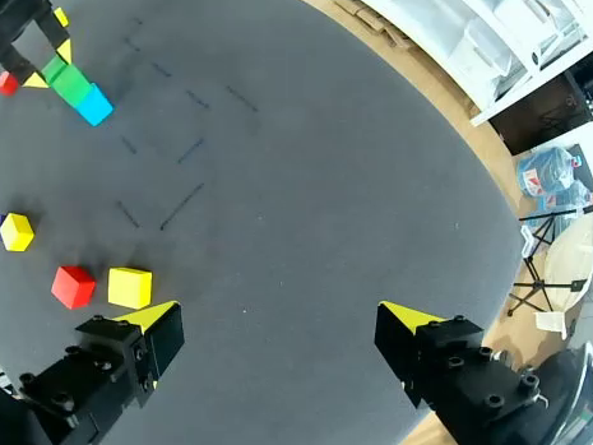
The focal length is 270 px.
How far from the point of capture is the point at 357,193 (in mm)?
257

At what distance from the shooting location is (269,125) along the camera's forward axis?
251mm

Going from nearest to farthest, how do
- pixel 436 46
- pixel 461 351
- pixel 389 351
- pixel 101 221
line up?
pixel 461 351 < pixel 389 351 < pixel 101 221 < pixel 436 46

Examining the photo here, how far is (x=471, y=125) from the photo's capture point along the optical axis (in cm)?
117.6

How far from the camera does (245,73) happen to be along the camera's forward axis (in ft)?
0.831

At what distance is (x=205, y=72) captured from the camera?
24.7 cm

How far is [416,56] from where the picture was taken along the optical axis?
1169 mm

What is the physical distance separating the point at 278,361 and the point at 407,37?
1571mm

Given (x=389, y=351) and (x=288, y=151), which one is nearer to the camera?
(x=389, y=351)

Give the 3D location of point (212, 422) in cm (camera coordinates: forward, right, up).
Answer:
(20.8, -8.3, -20.5)

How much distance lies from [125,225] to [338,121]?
0.235 meters

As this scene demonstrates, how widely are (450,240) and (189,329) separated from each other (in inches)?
11.30

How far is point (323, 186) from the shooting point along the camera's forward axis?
25.2 centimetres

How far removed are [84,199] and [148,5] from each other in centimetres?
29.0

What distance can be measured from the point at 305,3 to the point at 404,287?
380mm

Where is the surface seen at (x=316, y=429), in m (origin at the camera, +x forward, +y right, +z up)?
(0.224, 0.023, -0.220)

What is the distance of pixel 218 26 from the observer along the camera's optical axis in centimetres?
25.6

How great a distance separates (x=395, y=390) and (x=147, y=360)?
10.76 inches

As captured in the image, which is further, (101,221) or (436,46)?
(436,46)

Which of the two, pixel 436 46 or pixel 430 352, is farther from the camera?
pixel 436 46

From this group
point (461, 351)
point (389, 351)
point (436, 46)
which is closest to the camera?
point (461, 351)

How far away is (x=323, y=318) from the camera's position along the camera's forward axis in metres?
0.239

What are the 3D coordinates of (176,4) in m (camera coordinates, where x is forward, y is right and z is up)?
(0.253, -0.164, 0.300)
